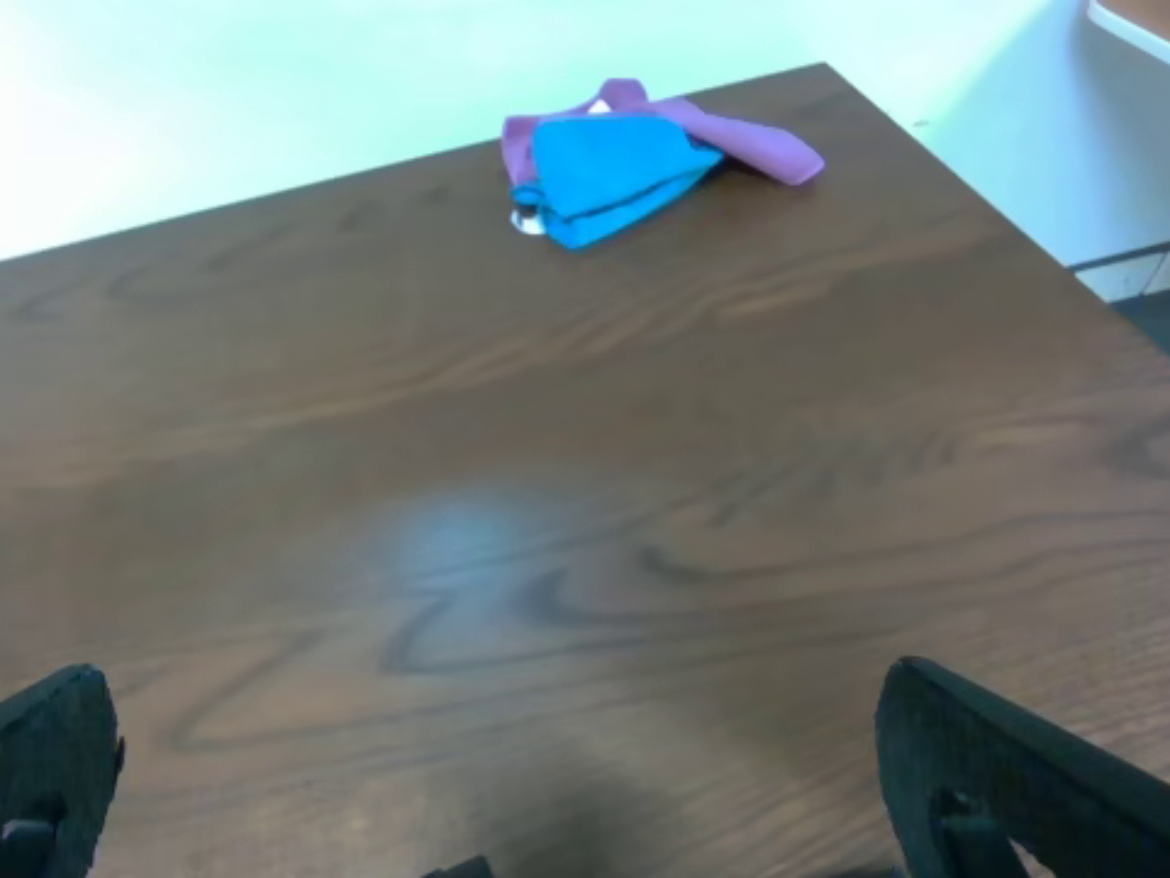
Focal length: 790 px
The true width of the blue cloth @ (622, 162) is 10.2 cm.
The estimated length of the blue cloth @ (622, 162) is 15.2 cm.
The blue cloth @ (622, 162) appears at a camera distance of 69.6 cm.
As the crow flies, the blue cloth @ (622, 162) to the purple cloth @ (759, 145) is 12.7 cm.
